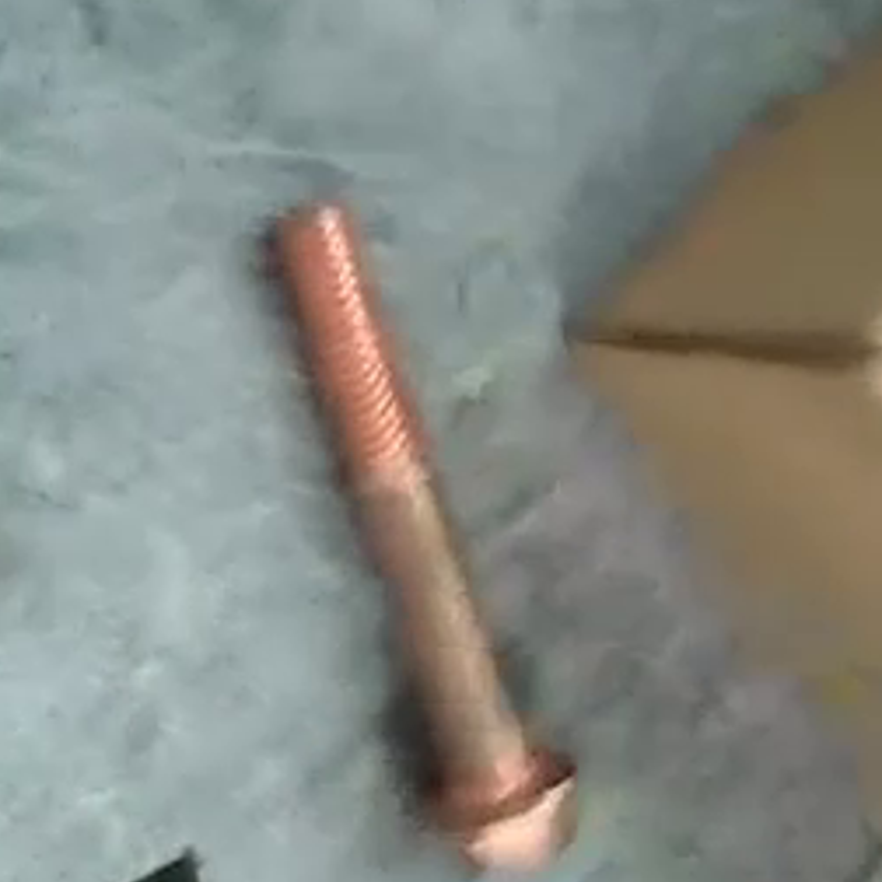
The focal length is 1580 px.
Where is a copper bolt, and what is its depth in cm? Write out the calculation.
Position in the image: (502, 789)
Edges: (278, 224), (531, 865)
Size in the image = sqrt((531 - 278)**2 + (865 - 224)**2) = 689 px
True size ~ 7.8 cm
Depth = focal length * true size / size in the image = 1580 * 7.8 / 689 = 17.9 cm
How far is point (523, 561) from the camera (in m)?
0.185
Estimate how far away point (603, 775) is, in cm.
19.4
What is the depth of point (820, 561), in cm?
16.7
